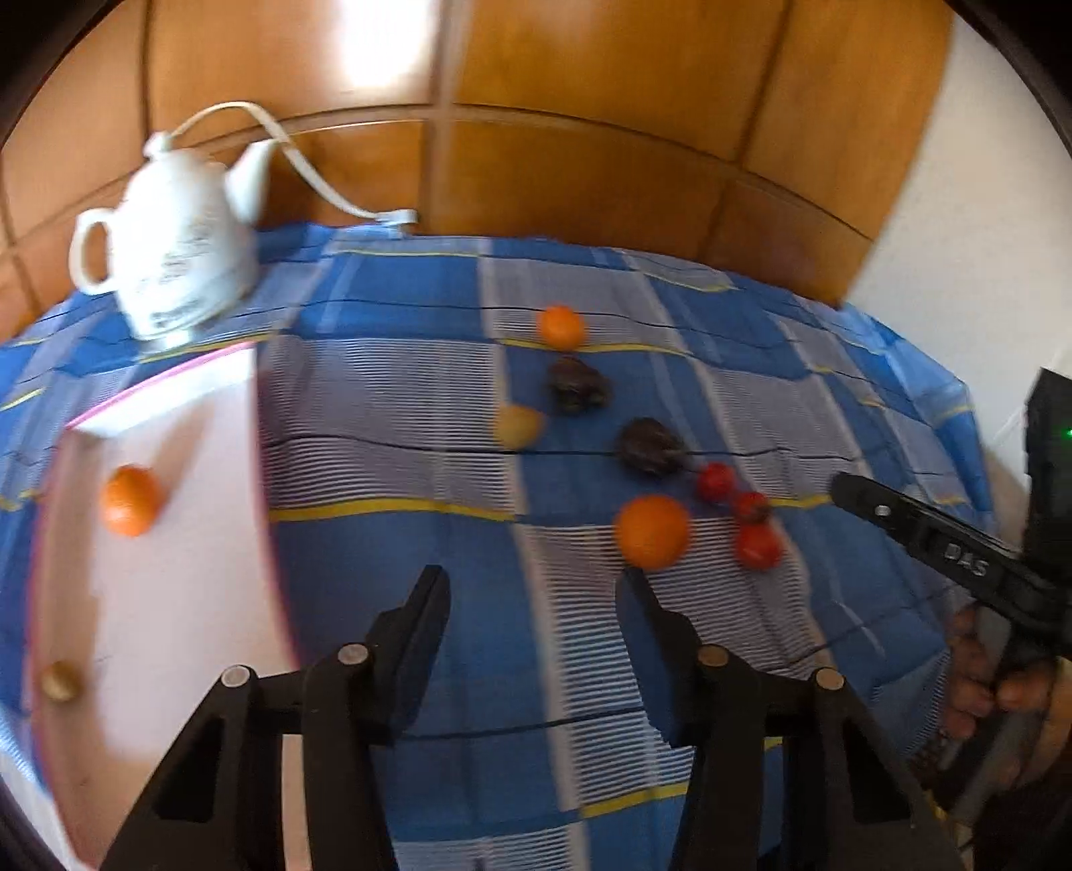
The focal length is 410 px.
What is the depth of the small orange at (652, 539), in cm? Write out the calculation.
Actual size ~ 3.8 cm
Edge pixels: (652, 494), (652, 569)
Size in the image = 569 - 494 = 75 px
Depth = focal length * actual size / size in the image = 410 * 3.8 / 75 = 20.8 cm
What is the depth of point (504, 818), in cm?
12.5
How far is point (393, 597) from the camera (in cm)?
17.2
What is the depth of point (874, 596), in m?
0.215
